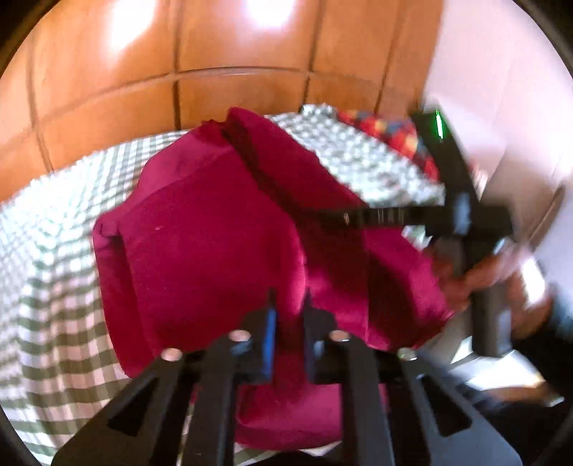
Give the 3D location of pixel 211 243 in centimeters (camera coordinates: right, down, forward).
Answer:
(-6.3, 0.3, 18.1)

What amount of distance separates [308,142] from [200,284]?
0.422 metres

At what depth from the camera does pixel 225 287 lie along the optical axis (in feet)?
0.515

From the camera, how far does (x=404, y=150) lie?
48.3 centimetres

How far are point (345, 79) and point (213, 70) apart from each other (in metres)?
0.458

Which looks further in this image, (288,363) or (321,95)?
(321,95)

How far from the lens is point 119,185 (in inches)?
11.10

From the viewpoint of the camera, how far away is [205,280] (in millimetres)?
161

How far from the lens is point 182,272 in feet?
0.538

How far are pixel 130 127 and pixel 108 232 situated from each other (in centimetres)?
38.5

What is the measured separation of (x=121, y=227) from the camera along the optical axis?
19.0cm

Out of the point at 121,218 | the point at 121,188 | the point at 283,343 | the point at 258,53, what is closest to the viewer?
the point at 283,343

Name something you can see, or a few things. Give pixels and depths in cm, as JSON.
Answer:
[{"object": "crimson garment", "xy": [201, 251], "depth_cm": 17.7}]

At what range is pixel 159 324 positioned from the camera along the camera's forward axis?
0.447 ft

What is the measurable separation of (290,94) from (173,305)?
655mm

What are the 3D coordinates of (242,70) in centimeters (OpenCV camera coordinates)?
(-11.3, -44.4, 44.4)

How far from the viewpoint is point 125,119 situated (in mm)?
370

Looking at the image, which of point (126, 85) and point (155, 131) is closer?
point (126, 85)
